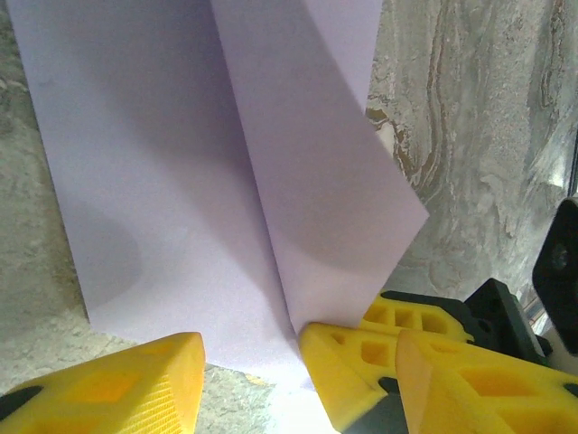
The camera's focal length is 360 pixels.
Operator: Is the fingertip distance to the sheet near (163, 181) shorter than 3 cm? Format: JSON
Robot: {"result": false}
